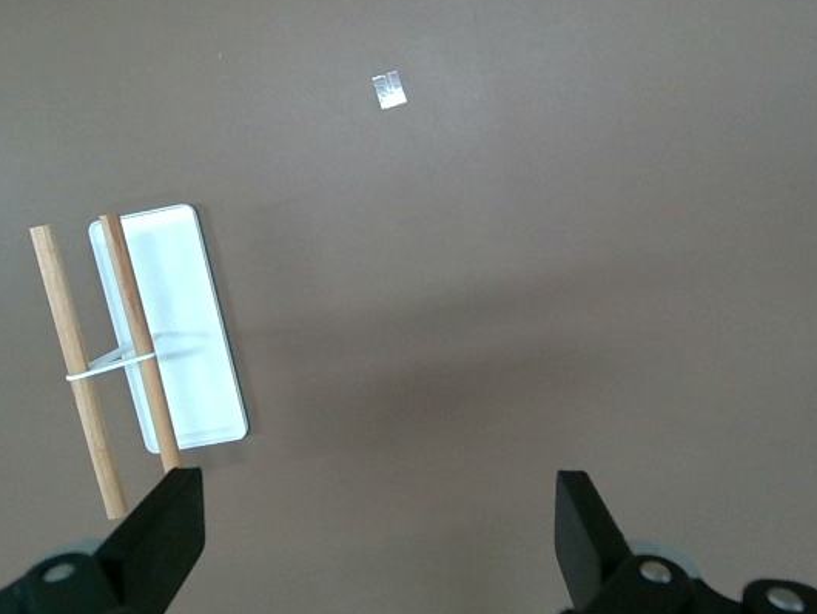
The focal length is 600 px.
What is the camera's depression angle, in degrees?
77°
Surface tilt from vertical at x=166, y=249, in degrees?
89°
